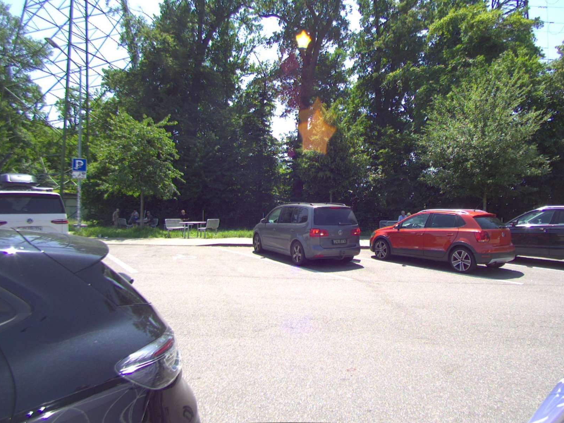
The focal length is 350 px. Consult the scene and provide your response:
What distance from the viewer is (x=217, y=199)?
2701 cm

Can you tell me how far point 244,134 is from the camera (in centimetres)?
2688

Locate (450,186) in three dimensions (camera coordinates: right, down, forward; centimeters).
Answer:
(897, -128, 1838)

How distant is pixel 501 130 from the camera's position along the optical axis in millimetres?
16619

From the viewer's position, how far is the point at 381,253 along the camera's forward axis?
10382 mm

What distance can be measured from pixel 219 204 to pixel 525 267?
22462mm

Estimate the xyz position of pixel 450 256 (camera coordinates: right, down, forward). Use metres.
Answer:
(4.11, 1.06, 8.44)

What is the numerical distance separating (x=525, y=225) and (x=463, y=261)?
9.87 ft

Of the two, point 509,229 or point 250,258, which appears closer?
point 509,229

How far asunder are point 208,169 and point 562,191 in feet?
81.4

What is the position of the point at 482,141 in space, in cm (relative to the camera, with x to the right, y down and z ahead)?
(900, -302, 1547)

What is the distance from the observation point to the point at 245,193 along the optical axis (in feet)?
94.2

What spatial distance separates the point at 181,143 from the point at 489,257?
23613 millimetres

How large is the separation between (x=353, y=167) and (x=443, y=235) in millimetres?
9521

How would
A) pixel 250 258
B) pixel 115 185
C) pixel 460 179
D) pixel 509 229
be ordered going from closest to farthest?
pixel 509 229
pixel 250 258
pixel 460 179
pixel 115 185

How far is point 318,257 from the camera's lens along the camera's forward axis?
884 cm

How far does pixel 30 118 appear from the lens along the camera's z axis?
169ft

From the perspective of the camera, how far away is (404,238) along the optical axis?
9.60 meters

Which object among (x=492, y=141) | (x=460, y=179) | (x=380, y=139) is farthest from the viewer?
(x=380, y=139)

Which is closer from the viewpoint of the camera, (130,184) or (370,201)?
(130,184)

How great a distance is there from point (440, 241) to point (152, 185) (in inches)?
571

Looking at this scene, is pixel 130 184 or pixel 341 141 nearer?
pixel 341 141

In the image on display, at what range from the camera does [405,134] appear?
24497 millimetres
